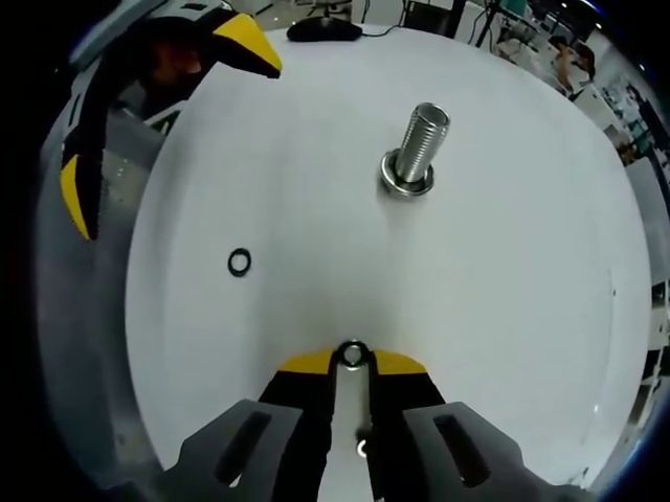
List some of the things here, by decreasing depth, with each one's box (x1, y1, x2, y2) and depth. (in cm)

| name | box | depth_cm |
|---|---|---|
| silver metal bolt | [342, 345, 363, 371] | 12.2 |
| silver metal bolt | [381, 102, 450, 196] | 12.0 |

